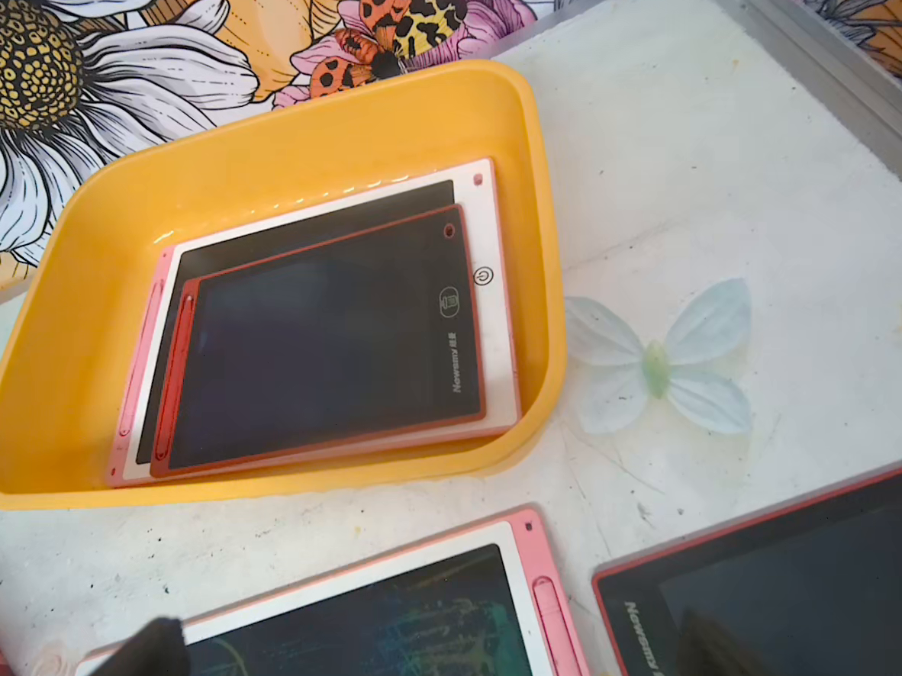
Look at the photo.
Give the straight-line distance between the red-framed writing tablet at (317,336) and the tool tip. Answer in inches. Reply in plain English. Straight-line range from the fingertips to the red-framed writing tablet at (317,336): 10.7 in.
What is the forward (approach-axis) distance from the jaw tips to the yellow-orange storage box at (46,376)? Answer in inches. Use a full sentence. The approach-axis offset between the TCP and the yellow-orange storage box at (46,376) is 9.5 in.
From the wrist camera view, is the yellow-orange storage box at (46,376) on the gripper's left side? yep
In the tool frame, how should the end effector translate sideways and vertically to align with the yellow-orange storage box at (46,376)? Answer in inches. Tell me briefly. The gripper should go 10.5 in left and 3.4 in down.
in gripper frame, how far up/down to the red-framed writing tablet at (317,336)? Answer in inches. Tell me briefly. It's 2.4 in down in the gripper's frame.
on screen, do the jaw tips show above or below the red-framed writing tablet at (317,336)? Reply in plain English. The jaw tips appear below the red-framed writing tablet at (317,336) in the shot.
